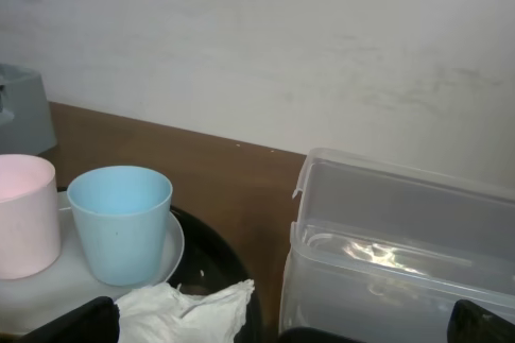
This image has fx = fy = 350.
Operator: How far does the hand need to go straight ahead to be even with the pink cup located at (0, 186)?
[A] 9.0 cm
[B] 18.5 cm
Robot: [B]
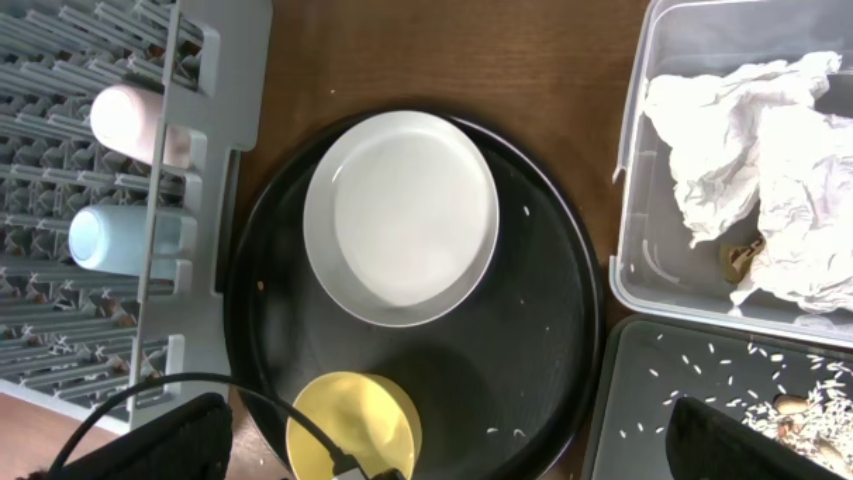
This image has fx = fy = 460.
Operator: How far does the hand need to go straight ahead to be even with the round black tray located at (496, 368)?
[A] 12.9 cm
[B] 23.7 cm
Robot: [B]
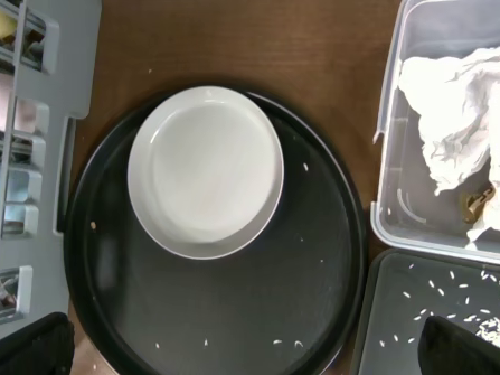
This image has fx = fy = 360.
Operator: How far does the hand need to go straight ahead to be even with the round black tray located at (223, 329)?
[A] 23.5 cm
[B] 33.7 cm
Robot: [A]
